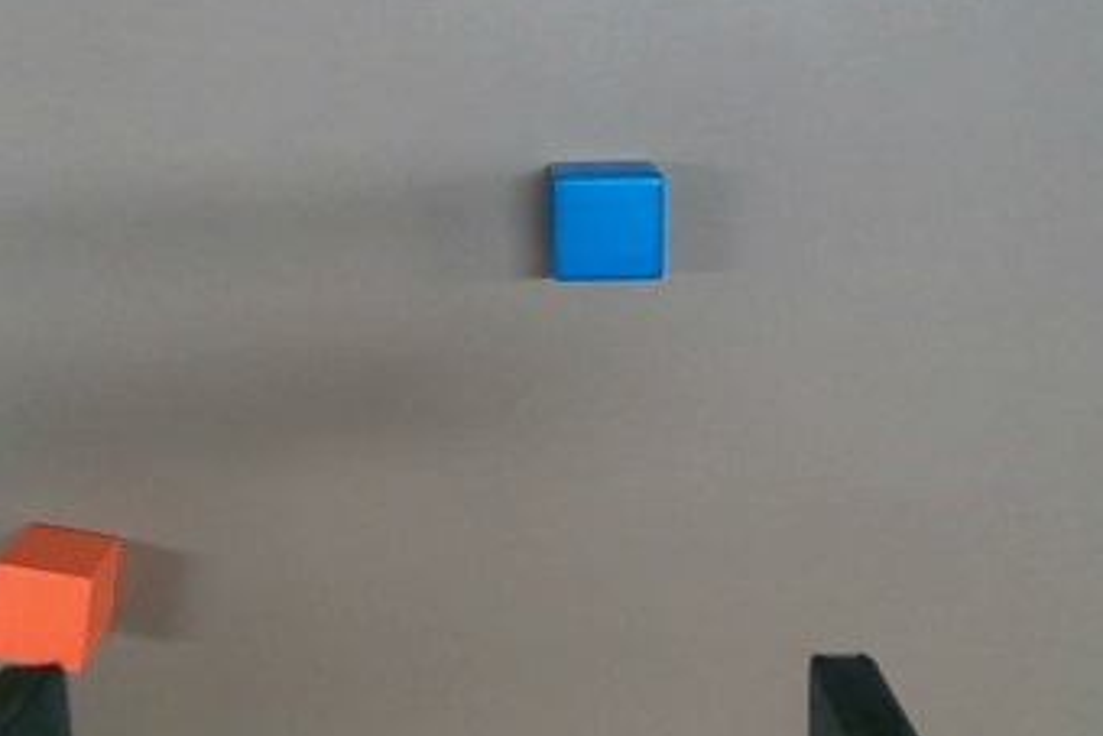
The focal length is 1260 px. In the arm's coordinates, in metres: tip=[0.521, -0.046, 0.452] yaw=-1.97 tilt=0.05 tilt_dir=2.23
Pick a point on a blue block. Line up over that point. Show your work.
Blue block: pixel (608, 225)
Going straight down, the gripper lands at: (514, 197)
Error right in the image ≈ 0.043 m
Error up in the image ≈ -0.007 m
Image right, in the arm's axes = (cos(yaw), sin(yaw)) = (cos(-1.97), sin(-1.97)) = (-0.389, -0.921)
Image up, in the arm's axes = (-sin(yaw), cos(yaw)) = (0.921, -0.389)
Move = error right × image right + error up × image up = 0.043 × (-0.389, -0.921) + (-0.007) × (0.921, -0.389) = (-0.023, -0.037) m
New position = tip + move = (0.521, -0.046) + (-0.023, -0.037) = (0.498, -0.083) m
Distance to move = √((-0.023)² + (-0.037)²) = 0.044 m
Lined up before the move (within 0.02 m)? 0.044 ≥ 0.02, so no
